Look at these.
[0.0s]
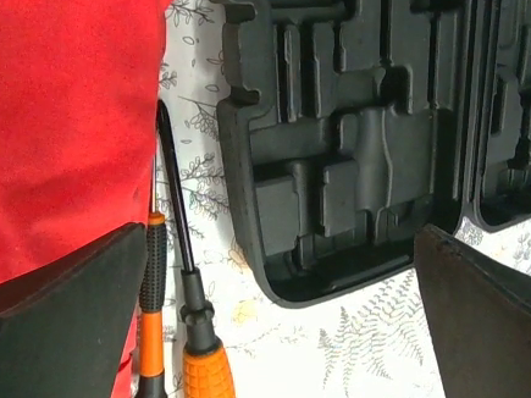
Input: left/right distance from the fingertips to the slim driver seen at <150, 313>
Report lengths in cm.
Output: left: 6.0
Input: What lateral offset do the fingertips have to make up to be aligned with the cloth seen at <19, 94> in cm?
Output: left: 8.3
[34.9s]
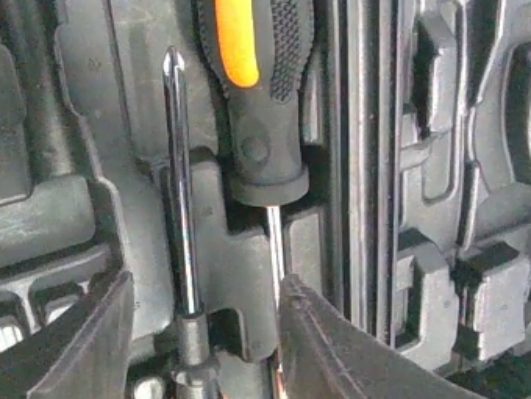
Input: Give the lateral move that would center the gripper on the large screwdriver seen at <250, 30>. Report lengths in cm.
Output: right: 1.3
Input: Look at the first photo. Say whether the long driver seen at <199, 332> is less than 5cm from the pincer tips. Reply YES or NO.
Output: NO
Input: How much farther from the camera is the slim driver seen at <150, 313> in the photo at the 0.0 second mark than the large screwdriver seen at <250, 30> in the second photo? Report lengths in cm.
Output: 5.7
